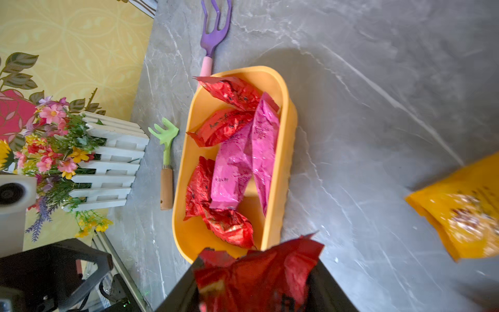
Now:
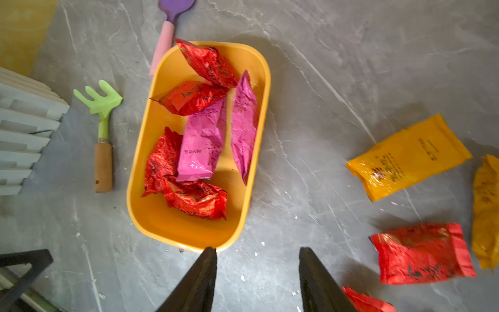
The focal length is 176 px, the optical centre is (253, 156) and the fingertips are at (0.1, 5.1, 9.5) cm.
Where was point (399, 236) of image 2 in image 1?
out of view
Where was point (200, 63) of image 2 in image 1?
[220, 95]
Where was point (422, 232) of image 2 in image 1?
out of view
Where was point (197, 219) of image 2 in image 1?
[231, 245]
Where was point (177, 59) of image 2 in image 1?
[207, 92]
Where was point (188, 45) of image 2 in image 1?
[207, 81]
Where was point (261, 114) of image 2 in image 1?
[279, 139]
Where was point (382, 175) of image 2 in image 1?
[475, 222]
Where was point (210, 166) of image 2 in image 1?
[236, 195]
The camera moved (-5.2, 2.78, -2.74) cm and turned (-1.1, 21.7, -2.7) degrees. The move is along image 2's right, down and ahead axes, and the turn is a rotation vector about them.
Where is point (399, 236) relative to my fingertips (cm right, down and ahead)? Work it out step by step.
In image 1: out of view, so can't triangulate
Depth ~ 20.9 cm
Right of the camera ~ 17.3 cm
Down from the camera ~ 8.9 cm
From the fingertips = (right, down, depth) - fingertips = (17.3, 8.9, 20.9) - (0.1, 5.1, 9.5) = (17.2, 3.8, 11.4) cm
Would the fingertips close on that exact spot? no
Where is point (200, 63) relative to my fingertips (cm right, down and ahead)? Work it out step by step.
In image 1: (220, 95)
Lens distortion: small
With the camera's turn undone = (220, 95) rotated by (1.1, -21.7, 2.7) degrees = (145, 78)
Shift in x = 145 - 200 = -55 px
Pixels from centre = 145 - 253 = -108 px
Depth = (focal length * move right - pixels from centre * move ahead) / shift = (176 * (-5.2) - (-108) * (-2.74)) / (-55) = (-915.2 - 295.92) / (-55) = -1211.12 / (-55) = 22.0 cm
Right of the camera ~ -6.7 cm
Down from the camera ~ -10.9 cm
From the fingertips = (right, down, depth) - fingertips = (-6.7, -10.9, 22.0) - (0.1, 5.1, 9.5) = (-6.8, -16.0, 12.5) cm
Would the fingertips close on that exact spot? no
